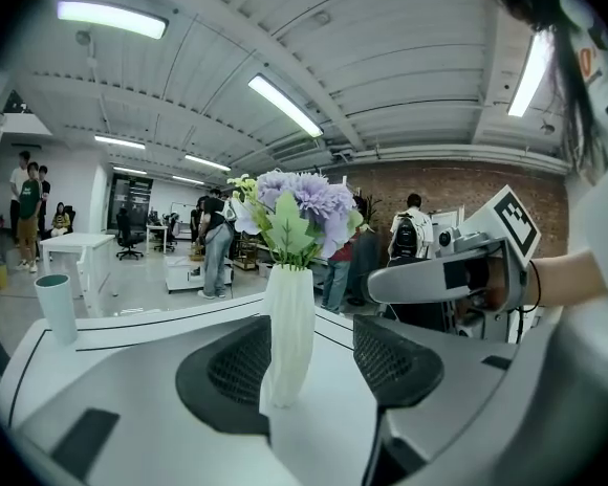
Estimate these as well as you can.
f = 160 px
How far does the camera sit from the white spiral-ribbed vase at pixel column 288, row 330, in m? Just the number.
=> 0.158
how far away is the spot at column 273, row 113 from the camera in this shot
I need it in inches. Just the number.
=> 83.1
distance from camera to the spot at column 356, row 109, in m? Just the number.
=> 1.784
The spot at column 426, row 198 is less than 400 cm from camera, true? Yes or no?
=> Yes
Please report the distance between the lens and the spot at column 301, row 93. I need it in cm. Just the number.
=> 163.7
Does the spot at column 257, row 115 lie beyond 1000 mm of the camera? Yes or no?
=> Yes
